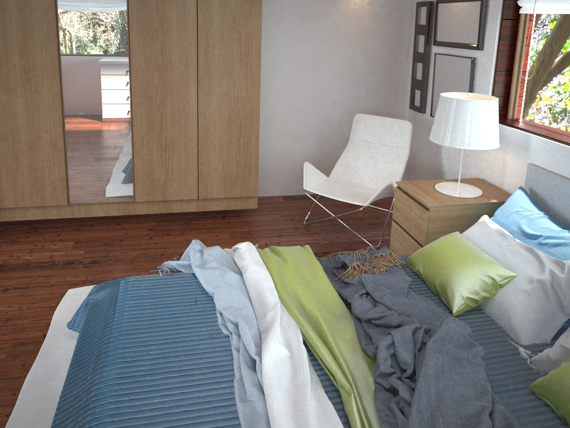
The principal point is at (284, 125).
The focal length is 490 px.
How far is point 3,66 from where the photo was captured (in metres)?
3.06

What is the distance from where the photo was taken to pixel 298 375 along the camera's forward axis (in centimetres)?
162

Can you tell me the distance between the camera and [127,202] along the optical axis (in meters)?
3.44

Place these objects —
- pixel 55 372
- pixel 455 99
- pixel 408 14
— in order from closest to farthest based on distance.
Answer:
pixel 55 372
pixel 455 99
pixel 408 14

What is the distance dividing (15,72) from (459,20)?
3.01 metres

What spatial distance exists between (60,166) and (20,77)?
626 millimetres

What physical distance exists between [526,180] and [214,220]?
2.18m

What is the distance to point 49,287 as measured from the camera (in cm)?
273

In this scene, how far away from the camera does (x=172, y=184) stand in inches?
136

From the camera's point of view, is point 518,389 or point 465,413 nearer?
point 465,413

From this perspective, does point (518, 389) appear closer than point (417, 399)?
No

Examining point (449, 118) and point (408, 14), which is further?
point (408, 14)

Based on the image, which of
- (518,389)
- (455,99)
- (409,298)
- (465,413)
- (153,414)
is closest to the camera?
(465,413)

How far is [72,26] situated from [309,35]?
1.83 m

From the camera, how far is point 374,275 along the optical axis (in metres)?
2.09

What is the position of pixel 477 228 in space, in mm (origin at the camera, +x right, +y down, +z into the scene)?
(978, 520, 2470)

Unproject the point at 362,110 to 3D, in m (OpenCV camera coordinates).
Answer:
(0.68, -0.13, 4.29)

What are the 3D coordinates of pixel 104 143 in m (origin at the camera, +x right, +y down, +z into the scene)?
(-1.23, 0.12, 3.31)

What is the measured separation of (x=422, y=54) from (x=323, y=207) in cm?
152

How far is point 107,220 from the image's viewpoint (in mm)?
3642

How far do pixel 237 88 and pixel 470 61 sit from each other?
5.28 ft

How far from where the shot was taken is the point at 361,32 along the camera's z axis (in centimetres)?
414

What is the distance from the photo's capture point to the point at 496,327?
78.3 inches
